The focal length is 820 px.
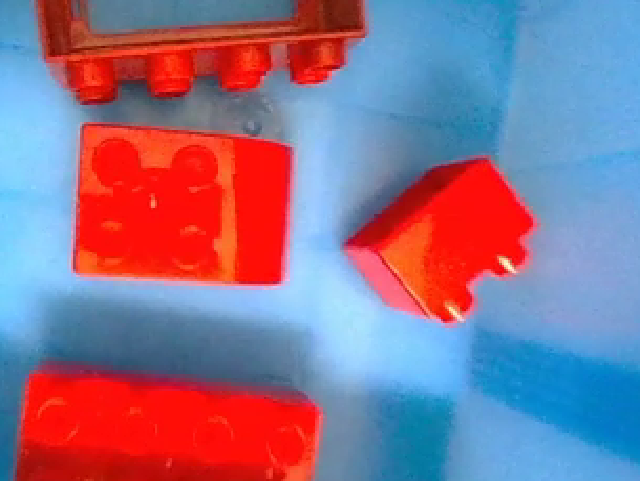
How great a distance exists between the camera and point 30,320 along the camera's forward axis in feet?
0.603

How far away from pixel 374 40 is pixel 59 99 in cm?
7.5

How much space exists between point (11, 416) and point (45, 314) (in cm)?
2.5

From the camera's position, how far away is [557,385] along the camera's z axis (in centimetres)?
16.5

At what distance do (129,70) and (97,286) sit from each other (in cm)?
5.1

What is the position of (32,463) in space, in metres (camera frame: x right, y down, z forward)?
(-0.059, 0.046, 0.163)

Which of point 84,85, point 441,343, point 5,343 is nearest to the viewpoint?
point 84,85

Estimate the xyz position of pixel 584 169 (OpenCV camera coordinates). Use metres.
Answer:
(0.054, -0.014, 0.170)

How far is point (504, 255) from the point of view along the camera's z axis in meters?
0.178

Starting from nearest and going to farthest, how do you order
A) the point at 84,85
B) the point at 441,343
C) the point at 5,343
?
1. the point at 84,85
2. the point at 5,343
3. the point at 441,343

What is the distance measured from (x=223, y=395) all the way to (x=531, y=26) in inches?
4.54

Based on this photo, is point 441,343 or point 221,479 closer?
point 221,479

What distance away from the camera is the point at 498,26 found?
0.672 feet

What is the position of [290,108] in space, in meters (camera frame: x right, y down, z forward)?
(-0.007, -0.031, 0.195)

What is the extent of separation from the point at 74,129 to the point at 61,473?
0.250 feet

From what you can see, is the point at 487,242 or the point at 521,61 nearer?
the point at 487,242

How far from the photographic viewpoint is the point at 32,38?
0.601ft

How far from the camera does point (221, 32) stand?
0.618 feet

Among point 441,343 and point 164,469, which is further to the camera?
point 441,343

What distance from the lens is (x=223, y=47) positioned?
0.536 ft

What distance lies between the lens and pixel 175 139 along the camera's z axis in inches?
6.74

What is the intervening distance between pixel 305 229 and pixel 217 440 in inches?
2.15

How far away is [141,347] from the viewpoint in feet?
0.619
